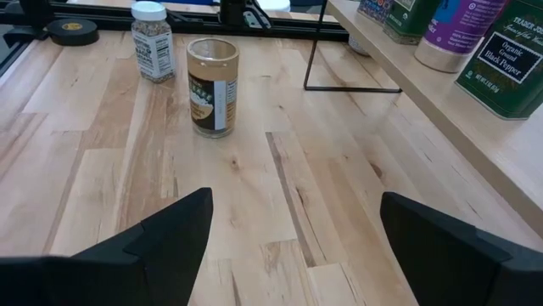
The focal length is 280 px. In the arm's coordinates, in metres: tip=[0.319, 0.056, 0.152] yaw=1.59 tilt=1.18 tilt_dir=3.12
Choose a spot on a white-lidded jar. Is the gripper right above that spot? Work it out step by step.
White-lidded jar: at (151, 41)
Going straight down, the gripper lands: below the image
Error right in the image ~ -0.179 m
Error up in the image ~ 0.332 m
Image right, in the arm's axes = (cos(yaw), sin(yaw)) = (cos(1.59), sin(1.59)) = (-0.019, 1.000)
Image up, in the arm's axes = (-sin(yaw), cos(yaw)) = (-1.000, -0.019)
Move = error right * image right + error up * image up = -0.179 * (-0.019, 1.000) + 0.332 * (-1.000, -0.019) = (-0.329, -0.185) m
Target = tip + move = (0.319, 0.056) + (-0.329, -0.185) = (-0.010, -0.129) m
Distance to move = sqrt((-0.329)**2 + (-0.185)**2) = 0.377 m
Lined up (within 0.02 m)? 0.377 >= 0.02, so no
